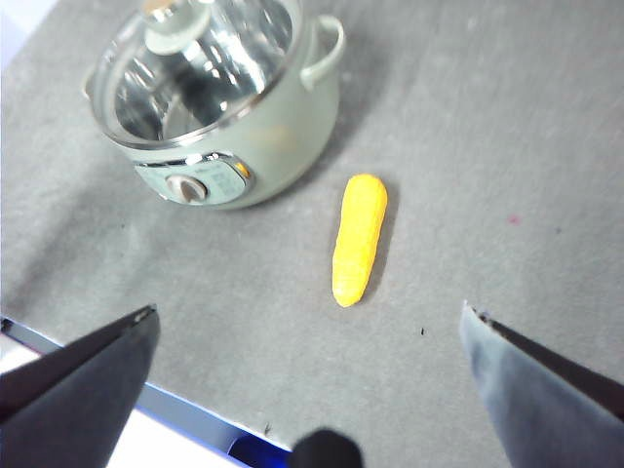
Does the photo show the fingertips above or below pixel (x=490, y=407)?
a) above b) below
a
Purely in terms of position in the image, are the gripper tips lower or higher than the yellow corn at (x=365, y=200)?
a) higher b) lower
b
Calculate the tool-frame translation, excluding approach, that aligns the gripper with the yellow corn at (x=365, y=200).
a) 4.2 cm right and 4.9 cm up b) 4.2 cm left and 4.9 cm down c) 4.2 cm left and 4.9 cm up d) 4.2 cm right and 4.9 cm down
d
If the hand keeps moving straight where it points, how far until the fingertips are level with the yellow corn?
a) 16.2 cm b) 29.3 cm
b
